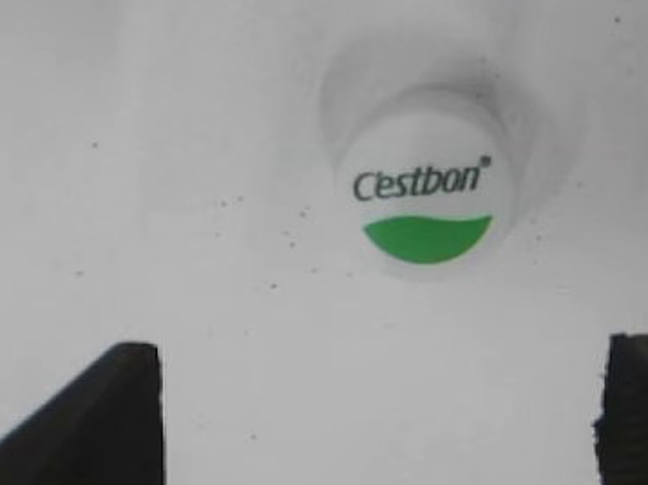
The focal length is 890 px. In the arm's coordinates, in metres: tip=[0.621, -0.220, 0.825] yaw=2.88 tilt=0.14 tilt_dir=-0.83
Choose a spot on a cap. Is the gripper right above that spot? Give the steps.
Cap: at (426, 187)
Going straight down, the gripper lands at: (403, 311)
Error right in the image ≈ 0.003 m
Error up in the image ≈ 0.026 m
Image right, in the arm's axes = (cos(yaw), sin(yaw)) = (cos(2.88), sin(2.88)) = (-0.966, 0.259)
Image up, in the arm's axes = (-sin(yaw), cos(yaw)) = (-0.259, -0.966)
Move = error right * image right + error up * image up = 0.003 * (-0.966, 0.259) + 0.026 * (-0.259, -0.966) = (-0.010, -0.024) m
Target = tip + move = (0.621, -0.220) + (-0.010, -0.024) = (0.611, -0.244) m
Length of the move = sqrt((-0.010)^2 + (-0.024)^2) = 0.026 m
Lined up (within 0.02 m)? 0.026 >= 0.02, so no
